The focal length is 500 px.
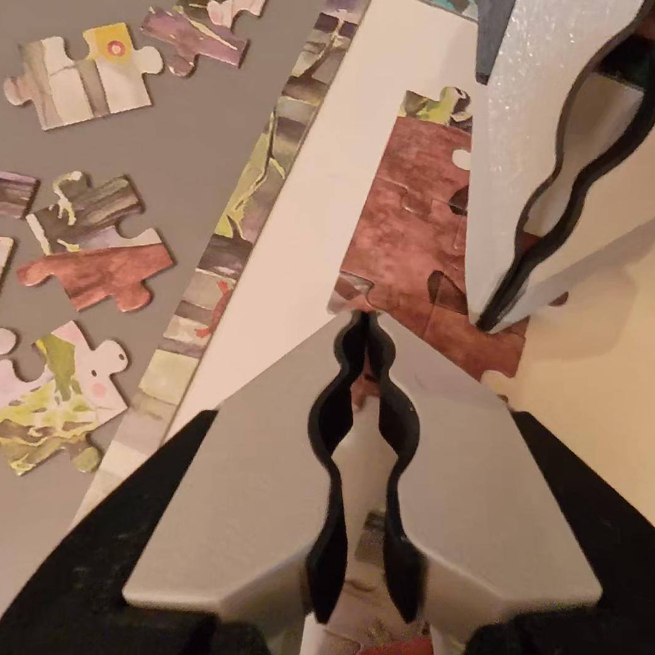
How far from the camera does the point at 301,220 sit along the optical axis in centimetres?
16.5

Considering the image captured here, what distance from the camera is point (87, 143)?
173mm

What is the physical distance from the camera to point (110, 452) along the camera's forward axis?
14.6 centimetres

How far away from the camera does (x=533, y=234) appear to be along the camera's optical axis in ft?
0.539

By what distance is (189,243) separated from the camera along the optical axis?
16.4 centimetres

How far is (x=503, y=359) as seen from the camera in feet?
0.499

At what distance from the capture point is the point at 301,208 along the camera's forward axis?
0.166 m

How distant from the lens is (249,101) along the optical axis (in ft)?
0.578

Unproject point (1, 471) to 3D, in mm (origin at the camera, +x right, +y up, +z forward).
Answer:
(-89, -41, 145)

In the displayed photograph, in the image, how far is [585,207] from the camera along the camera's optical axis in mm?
118

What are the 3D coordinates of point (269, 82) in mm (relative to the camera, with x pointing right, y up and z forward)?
(-17, 80, 178)
